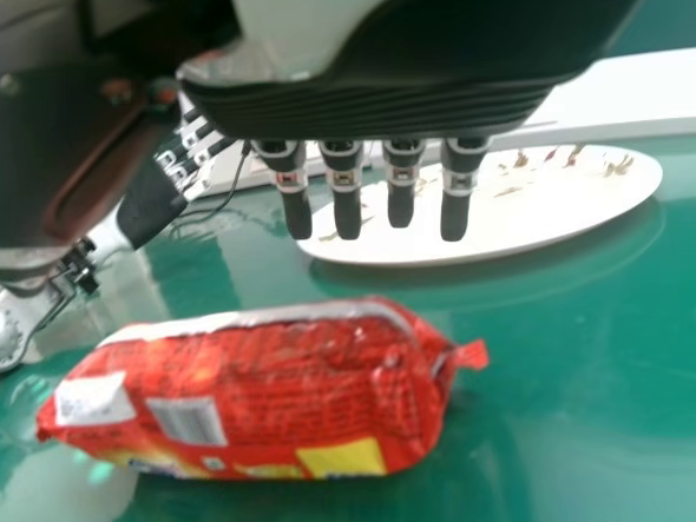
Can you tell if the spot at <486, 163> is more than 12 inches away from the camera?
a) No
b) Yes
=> b
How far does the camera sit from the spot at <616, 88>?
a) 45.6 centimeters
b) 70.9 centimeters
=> a
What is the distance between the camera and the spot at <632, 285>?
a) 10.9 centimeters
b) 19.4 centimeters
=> b
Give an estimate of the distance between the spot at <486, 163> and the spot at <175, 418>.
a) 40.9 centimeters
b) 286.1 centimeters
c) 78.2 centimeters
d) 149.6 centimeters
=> a
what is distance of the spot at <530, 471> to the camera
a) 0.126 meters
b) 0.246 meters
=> a
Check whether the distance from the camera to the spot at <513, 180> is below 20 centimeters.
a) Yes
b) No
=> b
